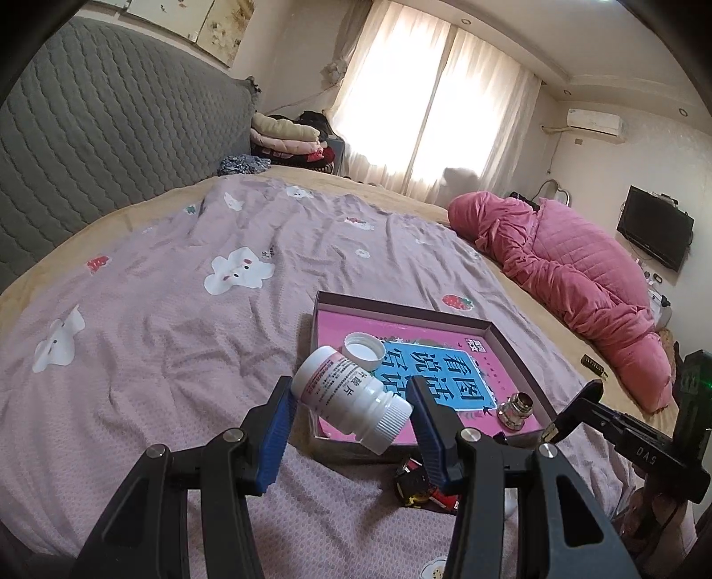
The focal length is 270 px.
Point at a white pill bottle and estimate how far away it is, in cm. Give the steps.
Pixel: (339, 390)
Endpoints: (331, 424), (369, 373)
Size in the image = √((369 - 331)² + (424 - 373)²) = 64 px
Actual size ≈ 2.5 cm
Depth = focal length × actual size / size in the image = 270 × 2.5 / 64 = 10.5 cm
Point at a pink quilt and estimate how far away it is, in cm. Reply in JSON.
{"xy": [564, 260], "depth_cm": 79.4}
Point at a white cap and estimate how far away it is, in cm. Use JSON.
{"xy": [399, 409], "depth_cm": 9.8}
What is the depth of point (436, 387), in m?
0.309
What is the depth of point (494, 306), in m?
0.592
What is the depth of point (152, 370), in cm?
21.2
